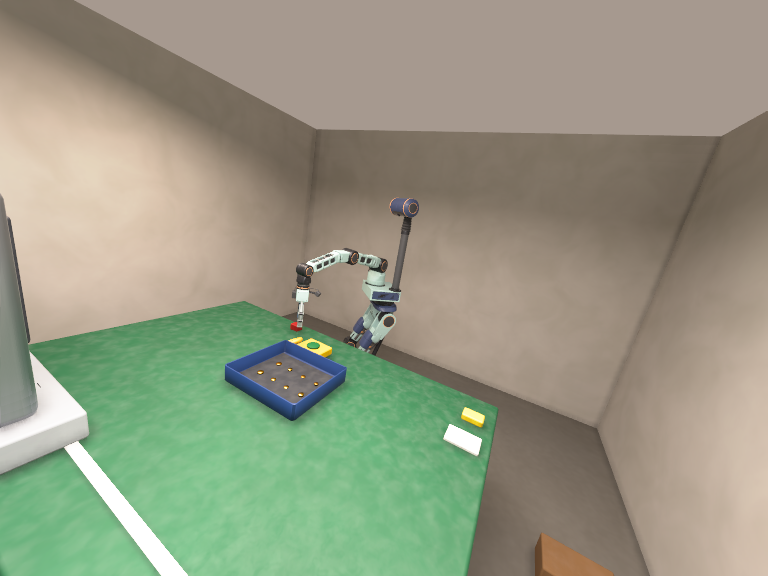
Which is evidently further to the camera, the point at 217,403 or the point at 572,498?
the point at 572,498

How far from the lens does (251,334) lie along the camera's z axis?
159.2cm

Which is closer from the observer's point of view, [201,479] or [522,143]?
[201,479]

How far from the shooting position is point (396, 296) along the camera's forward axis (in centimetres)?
193.4

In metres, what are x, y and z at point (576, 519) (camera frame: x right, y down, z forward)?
(1.118, 1.345, 1.596)

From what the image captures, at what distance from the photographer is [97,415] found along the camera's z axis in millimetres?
899

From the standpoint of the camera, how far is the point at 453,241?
281.3 cm

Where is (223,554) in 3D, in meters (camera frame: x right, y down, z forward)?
(-0.356, 0.591, 0.609)

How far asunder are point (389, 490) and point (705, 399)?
1.66 m

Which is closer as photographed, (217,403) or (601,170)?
(217,403)

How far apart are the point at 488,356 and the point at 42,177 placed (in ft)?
11.82

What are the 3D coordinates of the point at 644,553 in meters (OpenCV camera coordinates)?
(1.379, 1.406, 1.455)

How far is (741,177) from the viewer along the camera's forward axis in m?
1.56

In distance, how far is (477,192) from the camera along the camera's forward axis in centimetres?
264.1

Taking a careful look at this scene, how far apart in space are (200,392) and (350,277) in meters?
2.48

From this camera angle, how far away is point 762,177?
4.611ft

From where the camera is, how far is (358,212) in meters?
3.28

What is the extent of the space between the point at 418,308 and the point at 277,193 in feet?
6.79

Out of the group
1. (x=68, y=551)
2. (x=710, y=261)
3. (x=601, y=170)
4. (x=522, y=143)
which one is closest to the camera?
(x=68, y=551)

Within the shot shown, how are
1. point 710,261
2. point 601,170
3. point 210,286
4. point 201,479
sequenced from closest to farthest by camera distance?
point 201,479 < point 710,261 < point 601,170 < point 210,286

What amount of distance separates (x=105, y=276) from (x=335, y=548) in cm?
246.7

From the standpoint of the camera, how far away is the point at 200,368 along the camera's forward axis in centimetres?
121.9

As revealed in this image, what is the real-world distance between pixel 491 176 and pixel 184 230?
2.80 metres
